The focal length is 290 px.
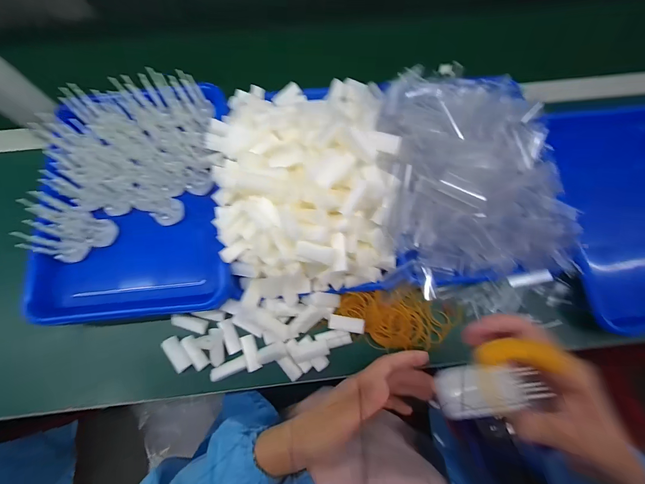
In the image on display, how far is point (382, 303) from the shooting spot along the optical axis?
401mm

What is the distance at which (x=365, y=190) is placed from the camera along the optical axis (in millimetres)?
335

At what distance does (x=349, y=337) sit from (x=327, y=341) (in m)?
0.031

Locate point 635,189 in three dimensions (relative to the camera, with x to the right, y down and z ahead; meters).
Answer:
(0.580, -0.098, 0.544)

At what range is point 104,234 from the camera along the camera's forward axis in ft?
1.285

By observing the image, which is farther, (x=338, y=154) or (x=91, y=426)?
(x=91, y=426)

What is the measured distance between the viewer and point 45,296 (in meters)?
0.368

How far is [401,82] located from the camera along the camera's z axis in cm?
45.3

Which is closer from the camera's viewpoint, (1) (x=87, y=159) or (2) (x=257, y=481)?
(2) (x=257, y=481)

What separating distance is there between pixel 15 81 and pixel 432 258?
597mm

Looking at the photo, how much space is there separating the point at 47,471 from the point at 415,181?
44.26 inches

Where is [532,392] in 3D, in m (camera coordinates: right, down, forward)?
(0.152, 0.109, 0.213)

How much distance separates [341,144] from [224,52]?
1.359ft

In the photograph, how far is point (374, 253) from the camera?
374 millimetres

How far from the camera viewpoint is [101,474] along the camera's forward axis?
0.959m

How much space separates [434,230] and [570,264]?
0.200m

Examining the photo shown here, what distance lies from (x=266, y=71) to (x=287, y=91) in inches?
6.87

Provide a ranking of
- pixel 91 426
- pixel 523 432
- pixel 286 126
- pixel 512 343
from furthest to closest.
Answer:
pixel 91 426
pixel 286 126
pixel 512 343
pixel 523 432

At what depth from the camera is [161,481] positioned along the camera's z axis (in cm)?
31.0

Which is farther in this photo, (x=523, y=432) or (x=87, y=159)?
(x=87, y=159)

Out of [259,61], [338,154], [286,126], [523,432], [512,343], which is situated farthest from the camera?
[259,61]

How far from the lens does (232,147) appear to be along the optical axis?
372 mm

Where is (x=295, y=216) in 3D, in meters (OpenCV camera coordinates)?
(-0.029, -0.028, 0.325)
